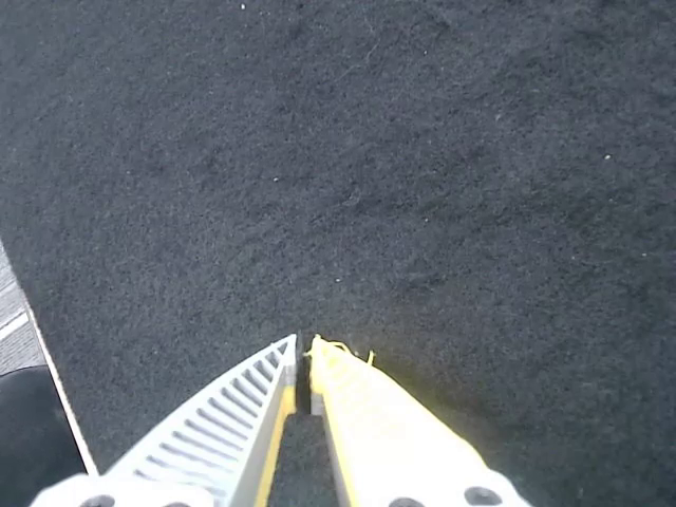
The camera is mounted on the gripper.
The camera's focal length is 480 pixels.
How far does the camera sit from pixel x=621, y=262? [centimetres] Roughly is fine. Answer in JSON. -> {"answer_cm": 17}
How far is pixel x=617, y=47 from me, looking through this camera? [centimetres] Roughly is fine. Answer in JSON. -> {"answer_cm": 18}
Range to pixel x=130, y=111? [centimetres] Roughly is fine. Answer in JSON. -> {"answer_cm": 24}
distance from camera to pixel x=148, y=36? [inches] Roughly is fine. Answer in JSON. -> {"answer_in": 10}
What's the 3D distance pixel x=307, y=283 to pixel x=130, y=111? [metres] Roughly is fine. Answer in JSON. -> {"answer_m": 0.13}
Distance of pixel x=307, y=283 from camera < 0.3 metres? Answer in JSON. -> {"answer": true}
